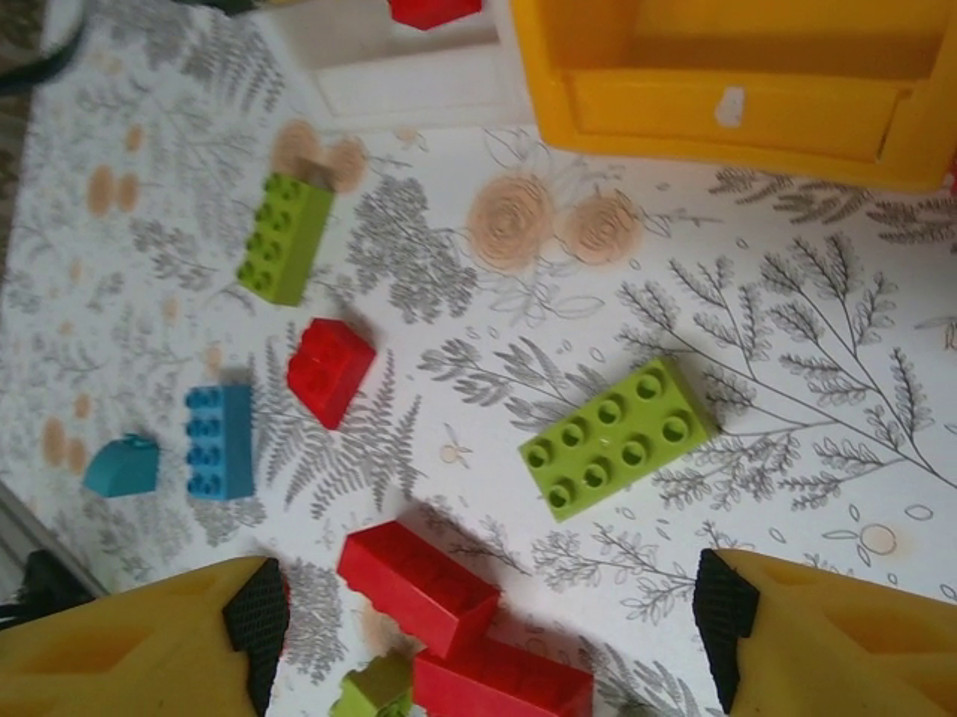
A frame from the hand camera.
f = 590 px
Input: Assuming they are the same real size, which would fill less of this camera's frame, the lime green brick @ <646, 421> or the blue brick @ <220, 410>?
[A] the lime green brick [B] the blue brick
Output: B
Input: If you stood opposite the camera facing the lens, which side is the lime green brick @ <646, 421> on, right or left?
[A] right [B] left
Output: B
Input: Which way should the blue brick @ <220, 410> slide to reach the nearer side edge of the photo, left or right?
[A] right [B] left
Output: B
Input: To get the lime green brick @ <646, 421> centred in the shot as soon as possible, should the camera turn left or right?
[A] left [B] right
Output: B
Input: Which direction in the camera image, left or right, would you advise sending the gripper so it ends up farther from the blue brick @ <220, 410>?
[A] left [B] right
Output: B
